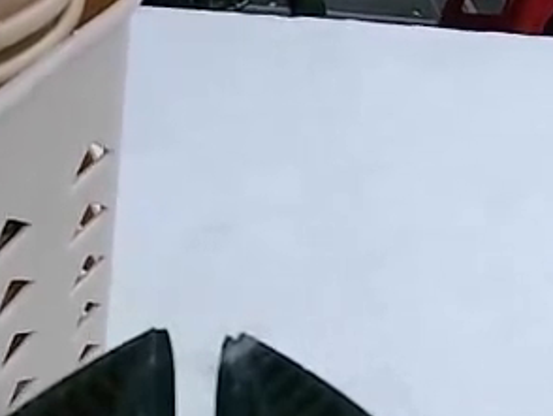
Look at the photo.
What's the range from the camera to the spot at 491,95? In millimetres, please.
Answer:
About 429 millimeters.
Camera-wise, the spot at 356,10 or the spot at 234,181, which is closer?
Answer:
The spot at 234,181.
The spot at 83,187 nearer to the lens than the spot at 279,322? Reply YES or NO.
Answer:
YES.
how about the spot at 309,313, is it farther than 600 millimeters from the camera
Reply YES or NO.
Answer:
NO.
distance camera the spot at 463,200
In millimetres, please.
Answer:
About 372 millimeters.
